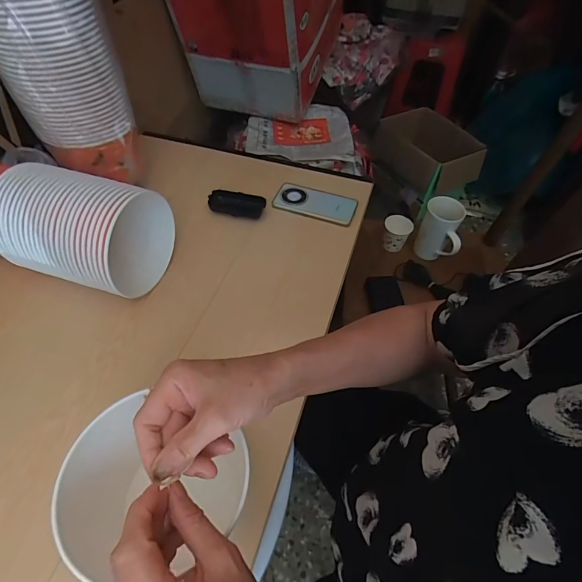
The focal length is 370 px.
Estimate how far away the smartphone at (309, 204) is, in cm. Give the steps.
Edge pixels: (276, 193), (354, 214)
Actual span across the line of sight: about 16.4 cm
Span in the image = sqrt((354 - 276)^2 + (214 - 193)^2) = 81 px
Distance = focal length * actual span / span in the image = 370 * 16.4 / 81 = 74.9 cm
